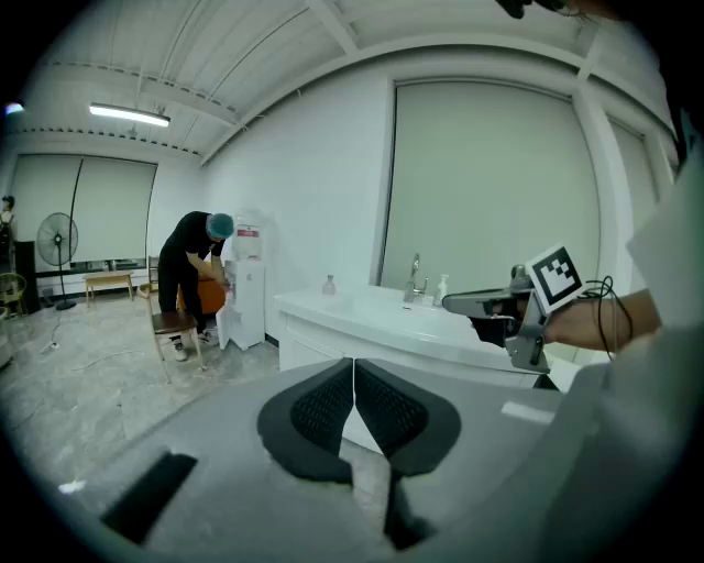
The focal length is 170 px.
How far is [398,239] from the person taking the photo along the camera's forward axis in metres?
1.089

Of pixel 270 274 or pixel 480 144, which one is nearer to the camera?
pixel 480 144

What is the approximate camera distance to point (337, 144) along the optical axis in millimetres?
1066

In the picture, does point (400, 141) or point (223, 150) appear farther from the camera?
point (223, 150)

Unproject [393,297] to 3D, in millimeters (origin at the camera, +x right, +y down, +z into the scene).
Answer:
(222, 101, 900)

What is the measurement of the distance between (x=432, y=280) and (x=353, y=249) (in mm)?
551

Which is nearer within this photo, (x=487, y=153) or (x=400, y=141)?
(x=487, y=153)

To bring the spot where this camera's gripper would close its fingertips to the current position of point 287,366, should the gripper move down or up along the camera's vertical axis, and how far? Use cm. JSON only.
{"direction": "down", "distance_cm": 37.7}

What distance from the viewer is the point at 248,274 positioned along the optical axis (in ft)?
4.431

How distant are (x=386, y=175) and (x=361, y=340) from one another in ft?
3.425

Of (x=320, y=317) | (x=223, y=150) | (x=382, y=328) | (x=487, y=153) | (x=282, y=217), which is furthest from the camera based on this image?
(x=223, y=150)

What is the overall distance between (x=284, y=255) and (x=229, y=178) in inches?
74.83

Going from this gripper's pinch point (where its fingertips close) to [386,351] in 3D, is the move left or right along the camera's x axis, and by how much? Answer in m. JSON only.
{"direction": "right", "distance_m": 0.101}

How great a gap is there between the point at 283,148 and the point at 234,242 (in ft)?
3.441

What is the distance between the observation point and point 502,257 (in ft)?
2.636

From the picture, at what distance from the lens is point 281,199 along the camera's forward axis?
4.471 ft

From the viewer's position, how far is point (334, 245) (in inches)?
44.12

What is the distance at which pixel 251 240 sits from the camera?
1369 mm

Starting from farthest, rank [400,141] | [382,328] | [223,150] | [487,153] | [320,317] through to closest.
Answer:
[223,150] > [400,141] > [487,153] > [320,317] > [382,328]

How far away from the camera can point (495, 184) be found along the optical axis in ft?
2.531

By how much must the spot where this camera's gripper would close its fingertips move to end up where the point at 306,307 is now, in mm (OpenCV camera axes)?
(-182, 51, 489)

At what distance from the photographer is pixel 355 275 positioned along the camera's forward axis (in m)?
1.061

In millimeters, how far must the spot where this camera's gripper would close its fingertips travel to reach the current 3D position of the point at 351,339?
476

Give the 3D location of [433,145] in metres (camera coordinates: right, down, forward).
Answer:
(0.569, -0.943, 0.914)

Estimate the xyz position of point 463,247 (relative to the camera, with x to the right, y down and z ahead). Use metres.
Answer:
(0.683, -0.194, 0.909)

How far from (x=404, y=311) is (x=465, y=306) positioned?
58.8 cm

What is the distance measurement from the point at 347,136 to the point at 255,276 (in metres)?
1.415
